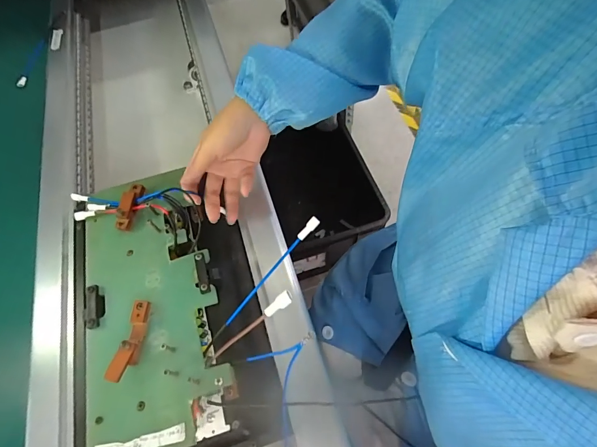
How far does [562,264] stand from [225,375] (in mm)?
277

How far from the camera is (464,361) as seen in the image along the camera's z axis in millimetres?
231

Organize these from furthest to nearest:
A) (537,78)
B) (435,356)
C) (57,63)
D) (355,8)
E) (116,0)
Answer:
(116,0) → (57,63) → (355,8) → (435,356) → (537,78)

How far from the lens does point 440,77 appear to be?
0.840ft

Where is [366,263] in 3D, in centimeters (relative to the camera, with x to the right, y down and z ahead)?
(10.7, 6.3, 53.9)

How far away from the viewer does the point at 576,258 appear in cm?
16.8

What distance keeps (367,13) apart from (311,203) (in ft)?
3.110

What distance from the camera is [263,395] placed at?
0.353 metres

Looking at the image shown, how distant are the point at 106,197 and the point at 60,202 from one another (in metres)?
0.106

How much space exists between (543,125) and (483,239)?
0.265ft

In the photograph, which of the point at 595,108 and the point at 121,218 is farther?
the point at 121,218

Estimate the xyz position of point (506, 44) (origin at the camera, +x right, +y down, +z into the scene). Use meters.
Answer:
(0.135, -0.117, 0.225)

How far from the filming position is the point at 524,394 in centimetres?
19.3

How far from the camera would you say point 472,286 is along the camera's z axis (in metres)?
0.260

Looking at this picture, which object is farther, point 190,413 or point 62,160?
point 62,160

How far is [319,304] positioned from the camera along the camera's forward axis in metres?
0.599

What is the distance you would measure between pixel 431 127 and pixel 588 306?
0.162 m

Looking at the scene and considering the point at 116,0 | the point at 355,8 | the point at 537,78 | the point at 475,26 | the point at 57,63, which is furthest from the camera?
the point at 116,0

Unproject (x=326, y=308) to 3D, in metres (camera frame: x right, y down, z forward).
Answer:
(0.047, 0.141, 0.574)

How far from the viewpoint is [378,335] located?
0.473 metres

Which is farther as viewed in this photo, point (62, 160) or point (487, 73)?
point (62, 160)

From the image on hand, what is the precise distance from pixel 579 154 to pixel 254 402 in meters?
0.333

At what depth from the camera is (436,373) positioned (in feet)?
0.934
